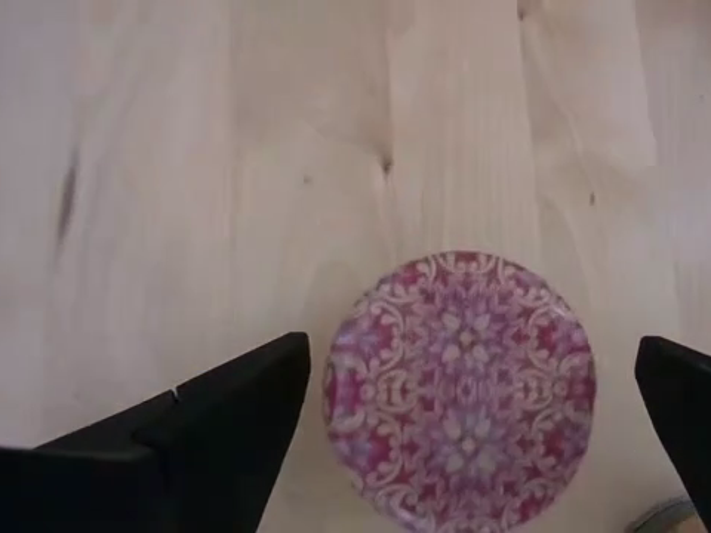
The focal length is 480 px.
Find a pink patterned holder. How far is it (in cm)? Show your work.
Position in the image: (459, 391)
Edge pixels: (325, 391), (594, 391)
Size in pixels = 594 - 325 = 269 px
Real size ≈ 6.7 cm
Depth = focal length × real size / size in pixels = 480 × 6.7 / 269 = 12.0 cm
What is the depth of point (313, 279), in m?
0.150
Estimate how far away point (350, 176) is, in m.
0.158
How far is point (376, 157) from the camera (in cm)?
16.1
